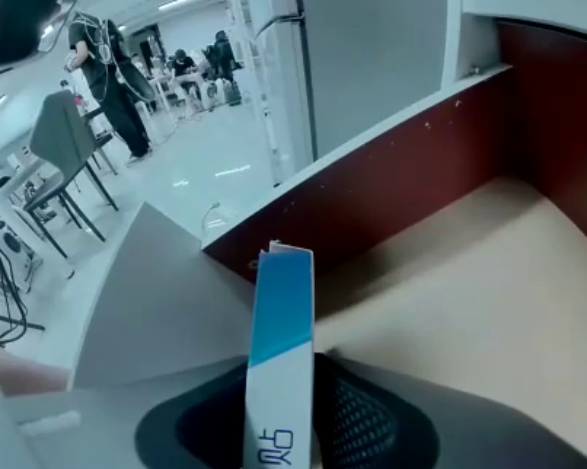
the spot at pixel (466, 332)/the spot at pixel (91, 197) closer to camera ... spot at pixel (466, 332)
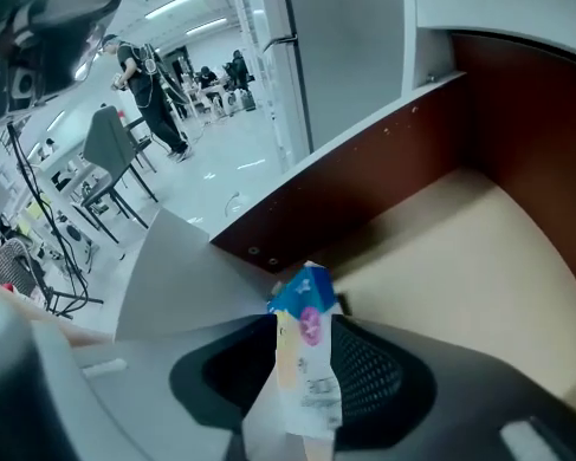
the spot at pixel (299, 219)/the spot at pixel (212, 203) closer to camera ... spot at pixel (299, 219)
